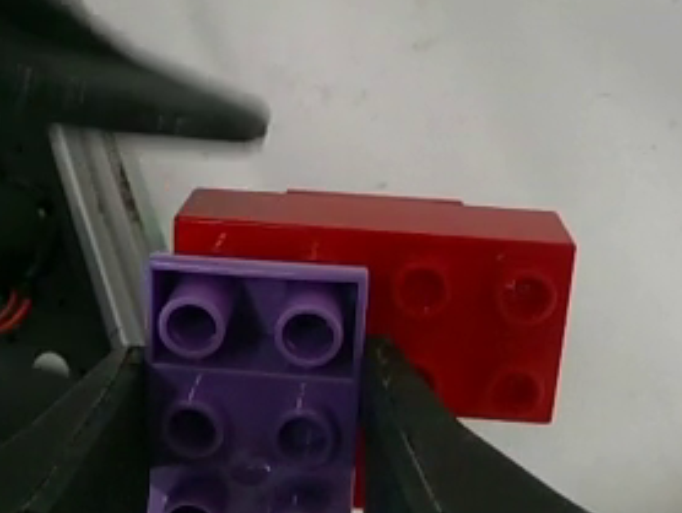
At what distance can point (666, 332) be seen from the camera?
35.3cm

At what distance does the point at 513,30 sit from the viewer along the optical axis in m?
0.404

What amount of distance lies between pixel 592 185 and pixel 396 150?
0.289ft

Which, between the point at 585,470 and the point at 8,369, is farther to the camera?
the point at 585,470

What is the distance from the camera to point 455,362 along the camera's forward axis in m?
0.155

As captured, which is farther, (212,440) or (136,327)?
(136,327)

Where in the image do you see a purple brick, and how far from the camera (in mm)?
(256,447), 142 mm

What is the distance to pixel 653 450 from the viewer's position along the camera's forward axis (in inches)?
13.70

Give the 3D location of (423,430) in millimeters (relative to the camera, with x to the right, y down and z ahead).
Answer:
(9, 19, 106)

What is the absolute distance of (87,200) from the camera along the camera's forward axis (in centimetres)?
51.0

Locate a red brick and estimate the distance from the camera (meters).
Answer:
[447,290], 0.150 meters

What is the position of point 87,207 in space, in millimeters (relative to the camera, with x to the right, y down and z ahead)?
(-135, -26, 508)

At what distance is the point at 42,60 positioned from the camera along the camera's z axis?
0.142 metres

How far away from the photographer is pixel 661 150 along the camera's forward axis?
365 mm

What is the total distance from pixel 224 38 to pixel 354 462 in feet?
1.225

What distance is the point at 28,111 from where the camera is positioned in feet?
0.463

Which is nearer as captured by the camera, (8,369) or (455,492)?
(455,492)

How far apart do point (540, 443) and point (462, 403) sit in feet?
0.735

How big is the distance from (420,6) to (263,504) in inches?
12.71
